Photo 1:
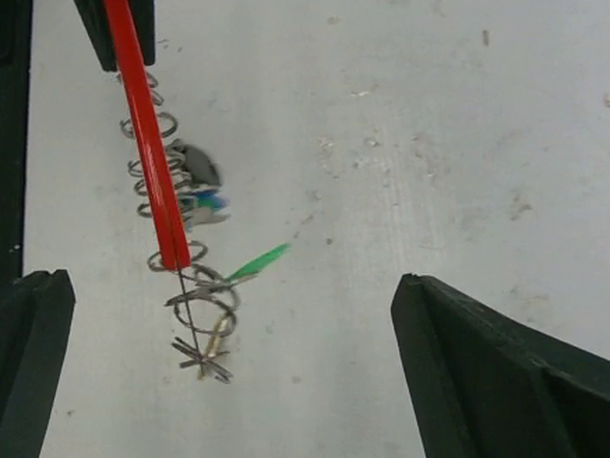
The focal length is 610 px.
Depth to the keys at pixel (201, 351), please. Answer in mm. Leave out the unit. 408
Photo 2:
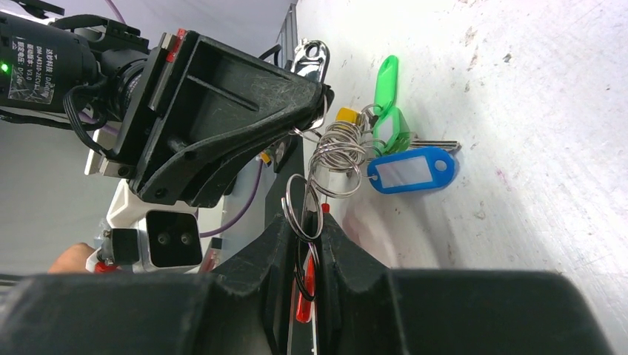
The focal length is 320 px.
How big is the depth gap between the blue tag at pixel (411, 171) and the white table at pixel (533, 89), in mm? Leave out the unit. 39
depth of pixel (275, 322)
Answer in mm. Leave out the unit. 70
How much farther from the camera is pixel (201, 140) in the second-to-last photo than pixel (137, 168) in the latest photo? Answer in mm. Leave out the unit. 249
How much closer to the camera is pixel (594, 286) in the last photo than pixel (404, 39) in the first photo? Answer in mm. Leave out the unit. 349
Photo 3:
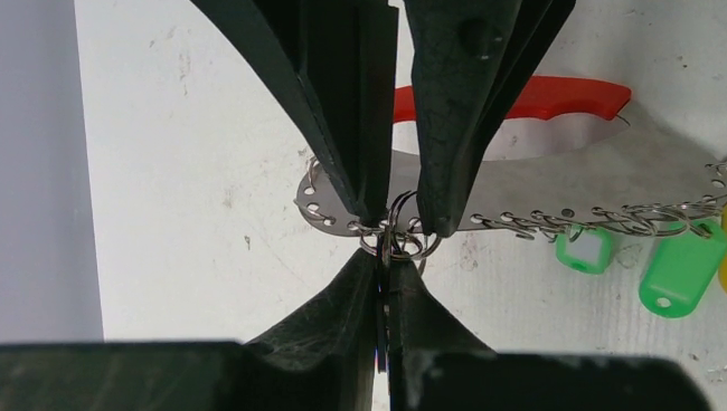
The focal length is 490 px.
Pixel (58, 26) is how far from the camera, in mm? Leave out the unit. 555
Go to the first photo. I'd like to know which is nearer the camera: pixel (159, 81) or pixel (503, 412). pixel (503, 412)
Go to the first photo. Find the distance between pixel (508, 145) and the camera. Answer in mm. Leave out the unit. 426
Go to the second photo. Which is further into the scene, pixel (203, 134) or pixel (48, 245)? pixel (48, 245)
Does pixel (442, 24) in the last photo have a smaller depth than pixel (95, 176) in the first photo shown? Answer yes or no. Yes
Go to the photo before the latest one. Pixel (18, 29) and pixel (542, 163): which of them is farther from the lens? pixel (18, 29)
